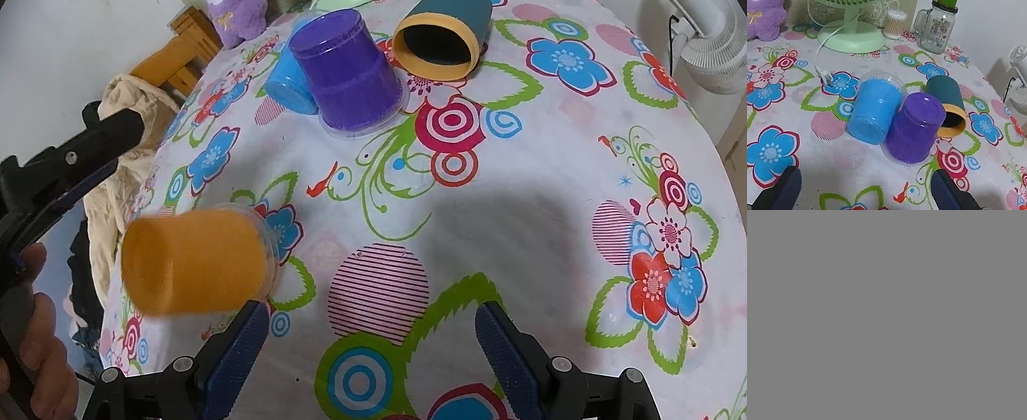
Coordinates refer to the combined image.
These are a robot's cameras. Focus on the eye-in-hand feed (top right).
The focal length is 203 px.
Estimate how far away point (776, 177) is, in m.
0.222
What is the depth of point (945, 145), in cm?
29.7
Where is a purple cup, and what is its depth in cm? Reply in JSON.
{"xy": [915, 128], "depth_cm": 22.3}
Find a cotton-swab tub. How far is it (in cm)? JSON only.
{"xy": [894, 23], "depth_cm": 50.2}
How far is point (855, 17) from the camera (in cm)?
44.4
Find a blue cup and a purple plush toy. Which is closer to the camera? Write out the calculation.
Blue cup: at (875, 109), depth ≈ 25.3 cm
Purple plush toy: at (764, 0), depth ≈ 38.4 cm
Compare the depths: 25.3 < 38.4
Closer to the camera: blue cup
